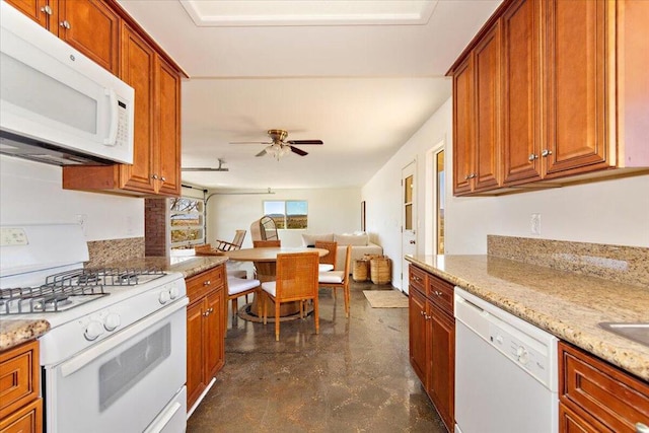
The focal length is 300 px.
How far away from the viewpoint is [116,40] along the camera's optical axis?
1.53 m

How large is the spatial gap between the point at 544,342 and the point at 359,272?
4.95 m

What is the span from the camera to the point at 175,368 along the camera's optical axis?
148 centimetres

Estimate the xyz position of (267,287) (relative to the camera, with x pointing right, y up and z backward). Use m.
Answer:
(-0.61, -0.76, -3.19)

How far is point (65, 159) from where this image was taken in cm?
142

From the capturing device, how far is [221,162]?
5770mm

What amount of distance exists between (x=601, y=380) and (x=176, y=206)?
974 cm

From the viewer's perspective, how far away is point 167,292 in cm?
140

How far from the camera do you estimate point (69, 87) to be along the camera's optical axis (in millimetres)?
1150

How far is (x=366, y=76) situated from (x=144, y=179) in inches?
64.1

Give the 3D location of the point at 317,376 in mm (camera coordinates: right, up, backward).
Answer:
(-50, -1222, -2281)

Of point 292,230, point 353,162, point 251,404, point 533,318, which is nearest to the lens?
point 533,318

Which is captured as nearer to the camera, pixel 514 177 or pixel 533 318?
pixel 533 318

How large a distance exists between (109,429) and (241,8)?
1.88 metres

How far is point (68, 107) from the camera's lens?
1.15 meters

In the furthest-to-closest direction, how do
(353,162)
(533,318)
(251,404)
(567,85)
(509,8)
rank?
1. (353,162)
2. (251,404)
3. (509,8)
4. (567,85)
5. (533,318)

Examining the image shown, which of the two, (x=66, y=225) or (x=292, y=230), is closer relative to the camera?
(x=66, y=225)

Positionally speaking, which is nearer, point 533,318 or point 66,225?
point 533,318

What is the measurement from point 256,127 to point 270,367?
2730 mm

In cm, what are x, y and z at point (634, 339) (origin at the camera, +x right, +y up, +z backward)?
(69, -27, -67)

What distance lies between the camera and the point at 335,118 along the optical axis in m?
3.41

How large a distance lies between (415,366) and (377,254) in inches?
164

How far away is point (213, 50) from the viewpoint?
6.08 feet
